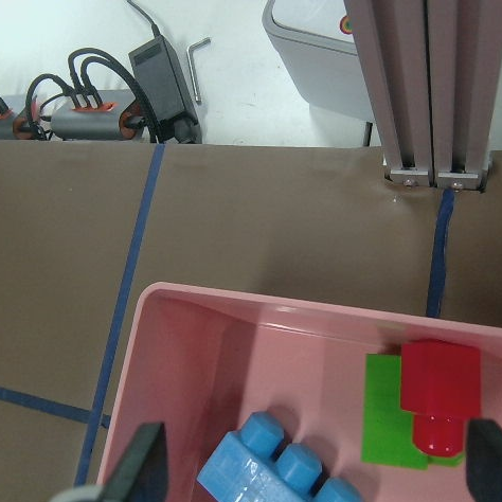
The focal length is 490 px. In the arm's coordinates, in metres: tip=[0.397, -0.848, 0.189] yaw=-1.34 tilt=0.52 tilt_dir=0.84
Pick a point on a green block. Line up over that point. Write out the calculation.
Green block: at (387, 431)
Going straight down, the gripper lands at: (378, 426)
Error right in the image ≈ 0.004 m
Error up in the image ≈ -0.003 m
Image right, in the arm's axes = (cos(yaw), sin(yaw)) = (cos(-1.34), sin(-1.34)) = (0.229, -0.973)
Image up, in the arm's axes = (-sin(yaw), cos(yaw)) = (0.973, 0.229)
Move = error right · image right + error up · image up = 0.004 · (0.229, -0.973) + (-0.003) · (0.973, 0.229) = (-0.002, -0.005) m
New position = tip + move = (0.397, -0.848) + (-0.002, -0.005) = (0.395, -0.853) m
Distance to move = √((-0.002)² + (-0.005)²) = 0.005 m
Already lined up (within 0.02 m)? 0.005 < 0.02, so yes
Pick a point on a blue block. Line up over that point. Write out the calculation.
Blue block: at (244, 477)
Going straight down, the gripper lands at: (378, 426)
Error right in the image ≈ -0.088 m
Error up in the image ≈ -0.031 m
Image right, in the arm's axes = (cos(yaw), sin(yaw)) = (cos(-1.34), sin(-1.34)) = (0.229, -0.973)
Image up, in the arm's axes = (-sin(yaw), cos(yaw)) = (0.973, 0.229)
Move = error right · image right + error up · image up = -0.088 · (0.229, -0.973) + (-0.031) · (0.973, 0.229) = (-0.050, 0.079) m
New position = tip + move = (0.397, -0.848) + (-0.050, 0.079) = (0.347, -0.769) m
Distance to move = √((-0.050)² + 0.079²) = 0.093 m
Already lined up (within 0.02 m)? 0.093 ≥ 0.02, so no
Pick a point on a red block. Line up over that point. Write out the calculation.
Red block: at (441, 371)
Going straight down, the gripper lands at: (378, 426)
Error right in the image ≈ 0.040 m
Error up in the image ≈ 0.029 m
Image right, in the arm's axes = (cos(yaw), sin(yaw)) = (cos(-1.34), sin(-1.34)) = (0.229, -0.973)
Image up, in the arm's axes = (-sin(yaw), cos(yaw)) = (0.973, 0.229)
Move = error right · image right + error up · image up = 0.040 · (0.229, -0.973) + 0.029 · (0.973, 0.229) = (0.037, -0.032) m
New position = tip + move = (0.397, -0.848) + (0.037, -0.032) = (0.434, -0.880) m
Distance to move = √(0.037² + (-0.032)²) = 0.049 m
Already lined up (within 0.02 m)? 0.049 ≥ 0.02, so no
